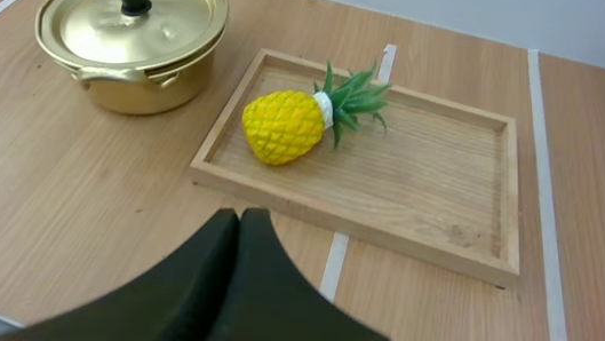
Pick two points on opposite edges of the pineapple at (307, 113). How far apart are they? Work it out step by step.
True size: about 12.7 cm
Edge pixels: (247, 137), (384, 84)
Size in pixels = sqrt((384 - 247)^2 + (137 - 84)^2) = 147 px
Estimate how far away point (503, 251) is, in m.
0.338
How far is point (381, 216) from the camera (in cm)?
36.2
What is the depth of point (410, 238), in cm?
33.2
